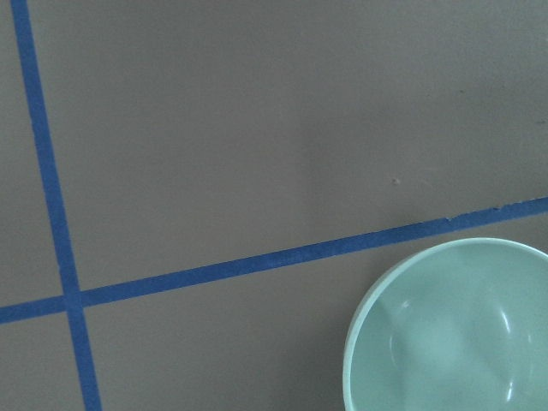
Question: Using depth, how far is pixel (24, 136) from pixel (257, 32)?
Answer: Somewhere around 154 millimeters.

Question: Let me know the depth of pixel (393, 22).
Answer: It's 249 millimeters away.

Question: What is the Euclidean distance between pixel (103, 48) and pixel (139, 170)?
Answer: I get 78 millimeters.

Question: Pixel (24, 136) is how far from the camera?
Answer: Maybe 239 millimeters.

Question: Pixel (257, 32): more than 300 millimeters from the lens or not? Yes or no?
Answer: no

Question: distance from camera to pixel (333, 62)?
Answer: Approximately 247 millimeters.

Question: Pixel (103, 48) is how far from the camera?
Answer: Somewhere near 242 millimeters.

